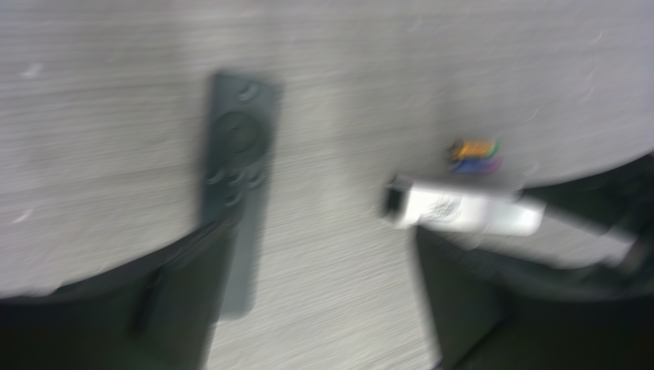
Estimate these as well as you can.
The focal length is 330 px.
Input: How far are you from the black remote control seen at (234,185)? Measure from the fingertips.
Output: 7.0cm.
